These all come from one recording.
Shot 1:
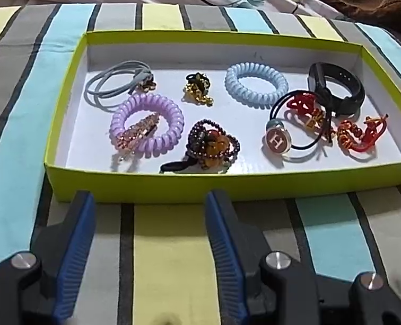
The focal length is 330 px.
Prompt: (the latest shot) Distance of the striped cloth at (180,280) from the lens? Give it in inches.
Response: 6.6 inches

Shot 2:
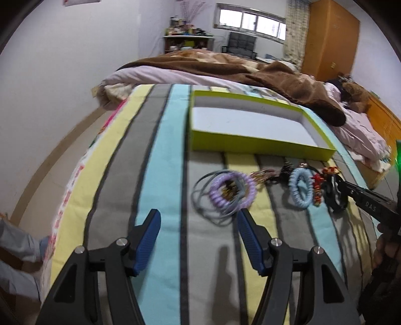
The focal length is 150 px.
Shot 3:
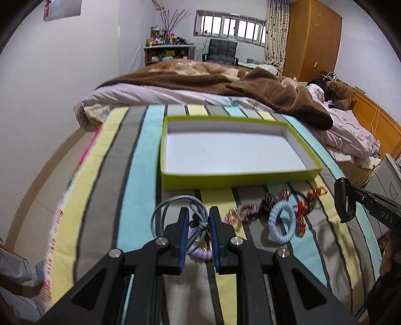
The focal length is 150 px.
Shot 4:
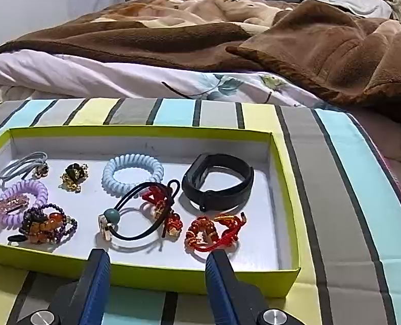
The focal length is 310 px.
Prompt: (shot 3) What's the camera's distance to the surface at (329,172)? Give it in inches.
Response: 10.1 inches

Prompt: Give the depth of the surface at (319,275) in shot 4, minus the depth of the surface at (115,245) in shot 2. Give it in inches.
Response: 5.3 inches

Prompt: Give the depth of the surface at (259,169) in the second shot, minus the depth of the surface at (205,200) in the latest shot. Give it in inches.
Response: -1.5 inches

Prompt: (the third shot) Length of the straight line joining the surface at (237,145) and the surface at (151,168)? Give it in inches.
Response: 6.3 inches

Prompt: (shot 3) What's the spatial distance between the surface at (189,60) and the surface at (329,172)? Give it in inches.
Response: 65.6 inches

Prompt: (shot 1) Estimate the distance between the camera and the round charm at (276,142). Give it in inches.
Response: 8.9 inches

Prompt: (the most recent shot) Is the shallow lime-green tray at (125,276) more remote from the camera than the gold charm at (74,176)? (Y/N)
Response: N

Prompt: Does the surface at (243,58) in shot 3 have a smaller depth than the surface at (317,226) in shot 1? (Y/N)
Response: N

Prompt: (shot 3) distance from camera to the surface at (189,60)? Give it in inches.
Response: 53.0 inches

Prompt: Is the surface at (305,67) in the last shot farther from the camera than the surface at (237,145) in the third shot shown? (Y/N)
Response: Y

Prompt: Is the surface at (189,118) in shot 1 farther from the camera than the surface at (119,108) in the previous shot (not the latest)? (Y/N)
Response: N

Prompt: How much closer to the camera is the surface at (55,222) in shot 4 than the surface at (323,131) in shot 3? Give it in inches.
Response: 12.6 inches

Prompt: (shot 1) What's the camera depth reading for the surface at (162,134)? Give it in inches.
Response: 9.0 inches

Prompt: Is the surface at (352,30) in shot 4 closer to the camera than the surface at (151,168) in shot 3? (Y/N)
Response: N

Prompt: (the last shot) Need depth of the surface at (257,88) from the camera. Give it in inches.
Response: 21.3 inches

